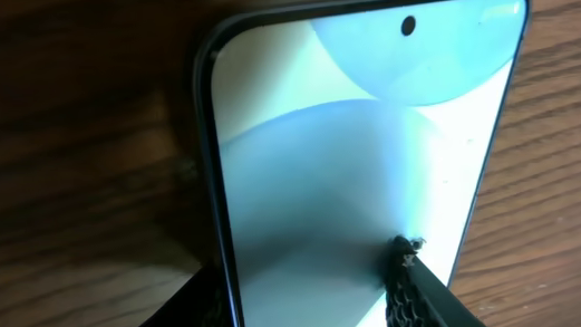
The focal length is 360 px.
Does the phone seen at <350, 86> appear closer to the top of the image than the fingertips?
Yes
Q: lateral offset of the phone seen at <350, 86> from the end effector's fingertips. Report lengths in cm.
Right 1.1 cm
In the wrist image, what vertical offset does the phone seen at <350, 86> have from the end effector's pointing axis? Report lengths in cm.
Up 5.1 cm
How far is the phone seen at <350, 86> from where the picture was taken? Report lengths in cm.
Roughly 7.0 cm
